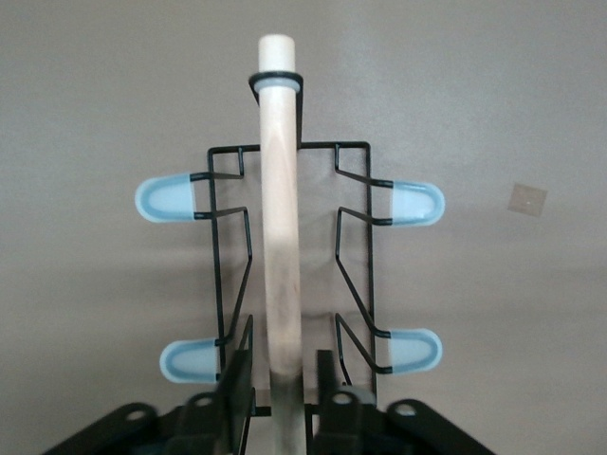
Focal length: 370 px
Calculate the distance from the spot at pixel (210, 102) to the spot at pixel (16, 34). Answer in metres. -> 0.162
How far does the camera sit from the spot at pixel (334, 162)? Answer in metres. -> 0.303
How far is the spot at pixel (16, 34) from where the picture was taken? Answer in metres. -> 0.293
